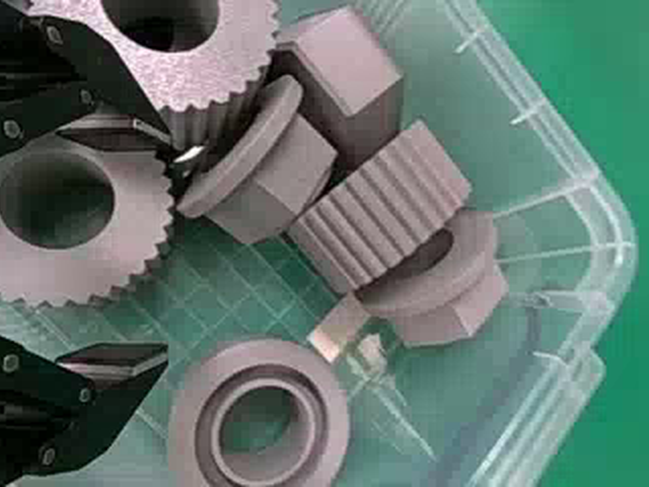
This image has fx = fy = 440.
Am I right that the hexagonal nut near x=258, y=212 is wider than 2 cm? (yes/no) yes
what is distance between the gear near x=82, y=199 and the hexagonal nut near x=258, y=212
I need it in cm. about 11.7 cm
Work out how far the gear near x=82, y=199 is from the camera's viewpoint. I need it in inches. about 10.3 in
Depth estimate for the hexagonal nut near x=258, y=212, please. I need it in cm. about 23.2 cm
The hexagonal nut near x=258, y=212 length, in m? about 0.072 m
